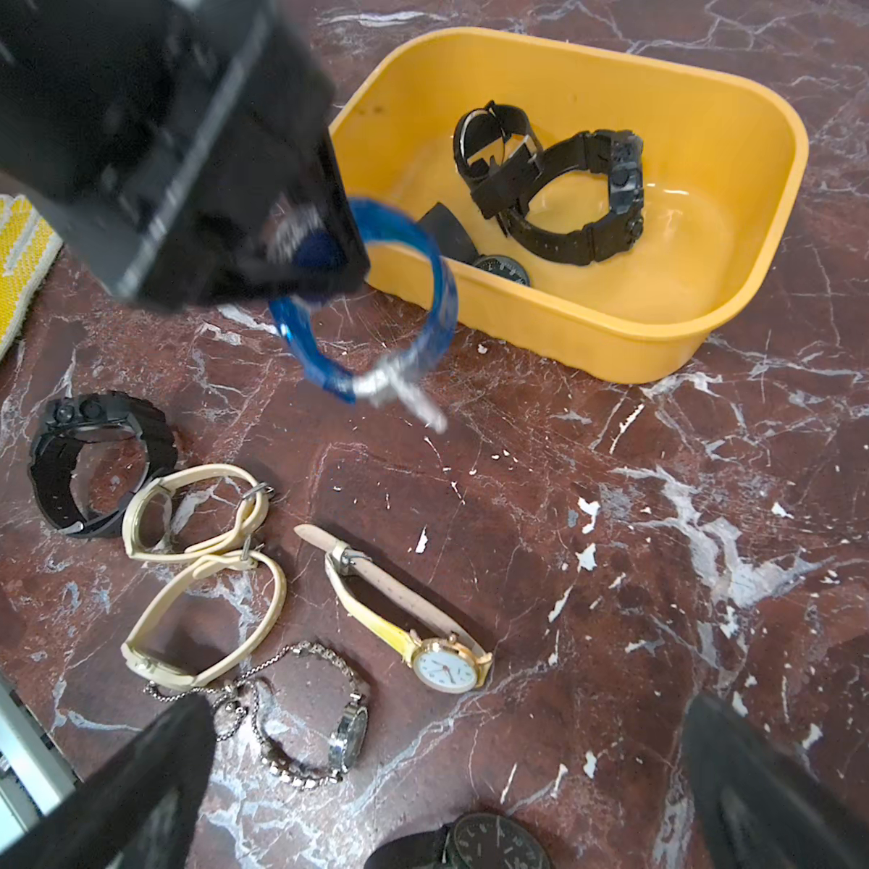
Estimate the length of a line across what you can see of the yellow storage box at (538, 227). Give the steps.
True span ≈ 16.7 cm
Edge pixels: (496, 339), (606, 50)
Span in pixels = √((606 − 496)² + (339 − 50)²) = 309 px
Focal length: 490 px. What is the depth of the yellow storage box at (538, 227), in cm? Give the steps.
Depth = focal length × true span ÷ span in pixels = 490 × 16.7 ÷ 309 = 26.5 cm
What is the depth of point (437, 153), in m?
0.357
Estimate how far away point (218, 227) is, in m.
0.117
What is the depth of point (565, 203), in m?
0.323
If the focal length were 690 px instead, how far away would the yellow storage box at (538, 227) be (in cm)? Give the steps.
Depth = focal length × true span ÷ span in pixels = 690 × 16.7 ÷ 309 = 37.3 cm
